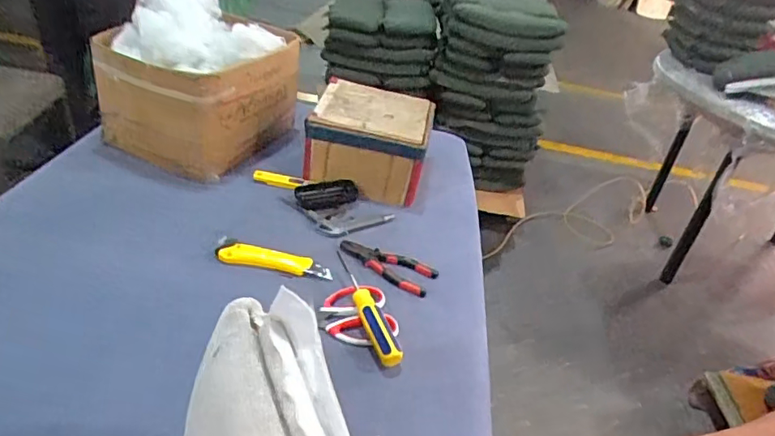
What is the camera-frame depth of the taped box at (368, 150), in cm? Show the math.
Edges: (305, 128), (425, 156)
True span across the line of sight ≈ 23.7 cm
Span in pixels = √((425 − 305)² + (156 − 128)²) = 123 px
Focal length ≈ 550 px
Distance = focal length × true span ÷ span in pixels = 550 × 23.7 ÷ 123 = 106.0 cm
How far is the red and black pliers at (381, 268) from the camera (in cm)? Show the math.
Edges: (339, 247), (425, 291)
True span across the line of sight ≈ 14.8 cm
Span in pixels = √((425 − 339)² + (291 − 247)²) = 97 px
Distance = focal length × true span ÷ span in pixels = 550 × 14.8 ÷ 97 = 83.9 cm
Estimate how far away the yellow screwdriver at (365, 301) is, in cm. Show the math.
Edges: (338, 250), (395, 366)
True span across the line of sight ≈ 17.9 cm
Span in pixels = √((395 − 338)² + (366 − 250)²) = 129 px
Distance = focal length × true span ÷ span in pixels = 550 × 17.9 ÷ 129 = 76.3 cm
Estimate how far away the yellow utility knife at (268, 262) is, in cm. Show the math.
Edges: (215, 250), (329, 270)
True span across the line of sight ≈ 17.1 cm
Span in pixels = √((329 − 215)² + (270 − 250)²) = 116 px
Distance = focal length × true span ÷ span in pixels = 550 × 17.1 ÷ 116 = 81.1 cm
